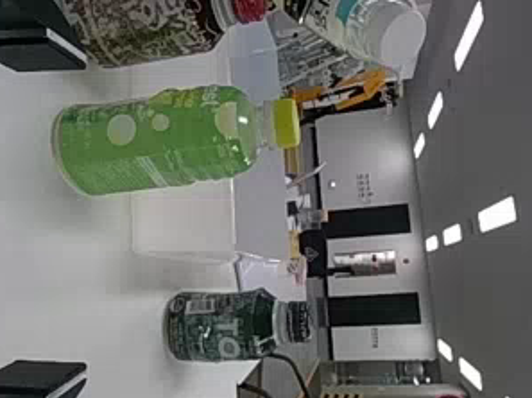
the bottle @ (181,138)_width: 5.9 centimeters
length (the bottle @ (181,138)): 15.3 centimeters
